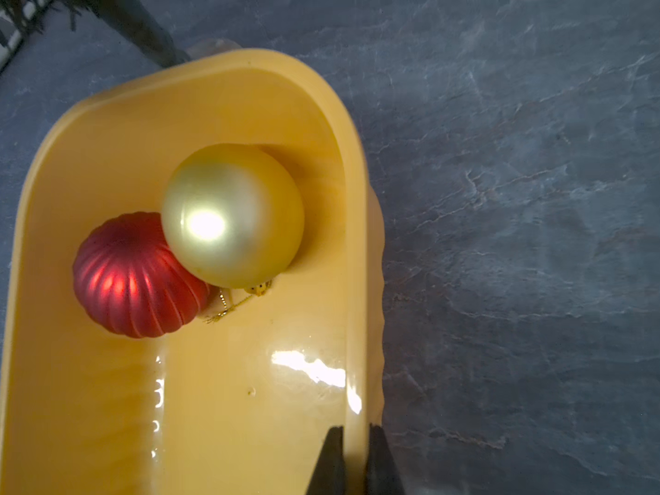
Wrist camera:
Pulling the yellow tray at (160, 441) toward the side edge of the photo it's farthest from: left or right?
right
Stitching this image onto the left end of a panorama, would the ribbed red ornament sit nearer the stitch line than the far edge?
no
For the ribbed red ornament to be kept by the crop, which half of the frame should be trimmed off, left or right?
right
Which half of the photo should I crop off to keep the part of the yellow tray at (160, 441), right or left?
right
